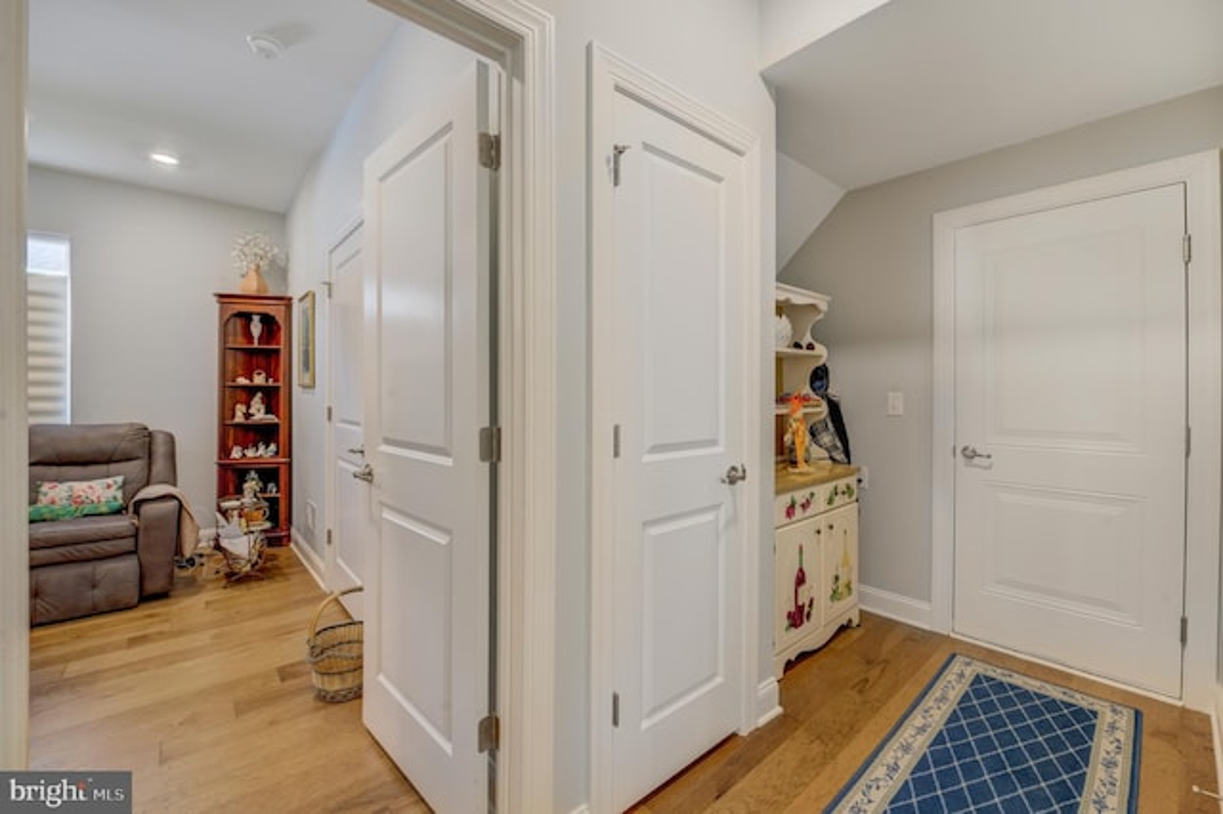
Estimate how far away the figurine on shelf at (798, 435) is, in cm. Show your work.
Opposite edges: (795, 392), (800, 468)
True size ≈ 37.7 cm
Apparent size = √((800 - 795)² + (468 - 392)²) = 76 px
Focal length ≈ 530 px
Distance = focal length × true size / apparent size = 530 × 37.7 / 76 = 262.9 cm
